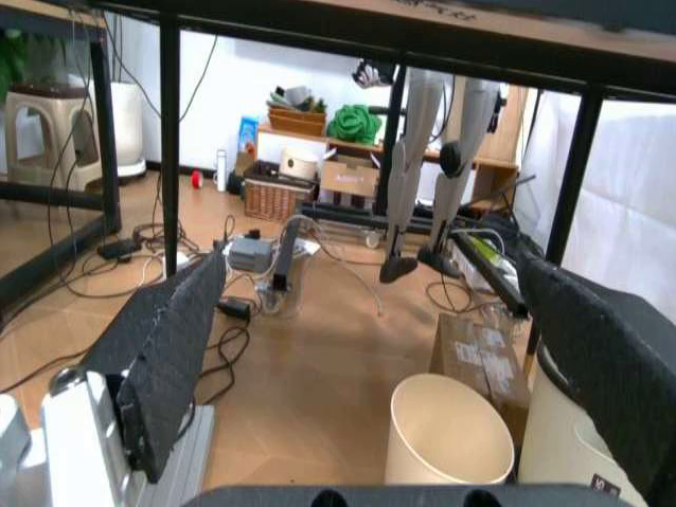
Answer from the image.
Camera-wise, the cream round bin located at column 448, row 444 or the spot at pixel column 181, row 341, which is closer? the spot at pixel column 181, row 341
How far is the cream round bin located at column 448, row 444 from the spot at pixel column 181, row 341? approx. 78 centimeters
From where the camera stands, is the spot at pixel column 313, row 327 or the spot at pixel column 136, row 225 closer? the spot at pixel column 313, row 327
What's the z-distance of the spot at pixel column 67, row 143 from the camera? approx. 183 centimeters
